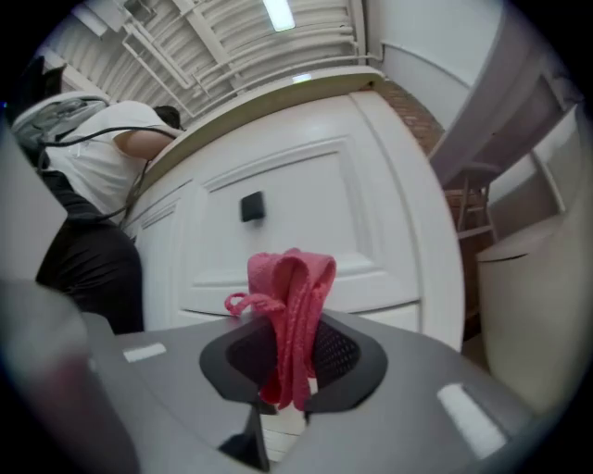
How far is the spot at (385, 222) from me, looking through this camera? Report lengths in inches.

4.5 in

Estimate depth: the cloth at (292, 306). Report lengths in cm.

8.1 cm

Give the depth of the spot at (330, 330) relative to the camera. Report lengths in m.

0.071 m

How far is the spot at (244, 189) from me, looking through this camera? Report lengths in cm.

17.0 cm

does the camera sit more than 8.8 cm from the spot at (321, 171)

yes

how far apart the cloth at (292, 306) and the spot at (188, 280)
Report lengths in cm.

16.5 cm

